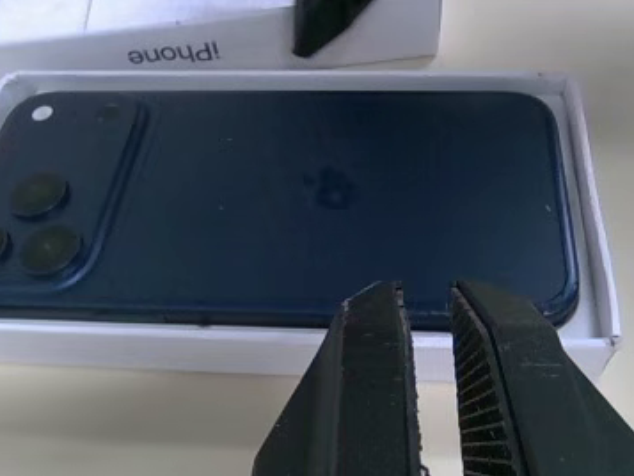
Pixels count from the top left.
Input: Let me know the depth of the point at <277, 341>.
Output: 16.1 cm
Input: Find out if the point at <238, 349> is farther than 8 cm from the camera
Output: yes
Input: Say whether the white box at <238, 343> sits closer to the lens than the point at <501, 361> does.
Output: no
